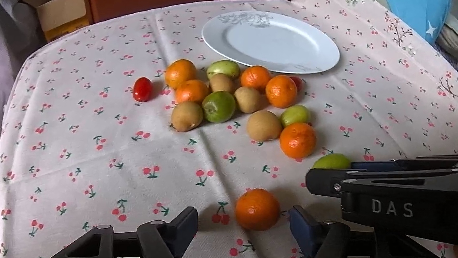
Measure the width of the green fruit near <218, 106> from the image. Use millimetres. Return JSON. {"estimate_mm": 30}
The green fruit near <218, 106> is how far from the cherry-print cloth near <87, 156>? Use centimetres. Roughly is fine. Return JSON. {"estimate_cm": 13}
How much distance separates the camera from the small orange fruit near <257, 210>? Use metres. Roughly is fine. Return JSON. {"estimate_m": 0.15}
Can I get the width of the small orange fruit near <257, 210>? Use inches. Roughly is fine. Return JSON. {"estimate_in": 1}
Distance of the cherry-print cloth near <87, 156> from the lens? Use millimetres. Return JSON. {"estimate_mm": 191}
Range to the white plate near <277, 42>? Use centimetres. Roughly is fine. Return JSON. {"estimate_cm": 34}
